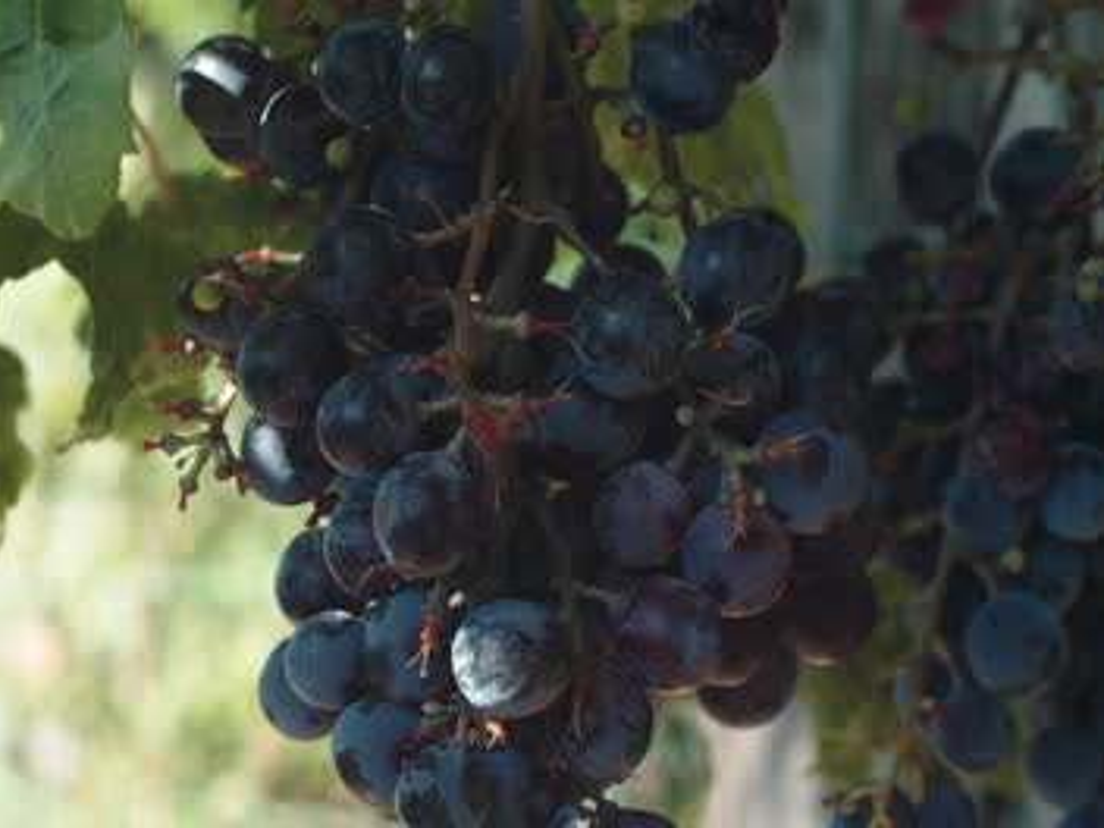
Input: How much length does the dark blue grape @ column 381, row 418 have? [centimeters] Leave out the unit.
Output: 1.6
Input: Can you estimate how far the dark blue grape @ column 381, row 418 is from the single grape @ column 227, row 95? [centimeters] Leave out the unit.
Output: 6.3
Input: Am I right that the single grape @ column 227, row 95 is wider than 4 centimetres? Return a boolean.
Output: False
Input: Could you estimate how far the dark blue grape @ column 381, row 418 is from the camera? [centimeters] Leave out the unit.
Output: 28.4
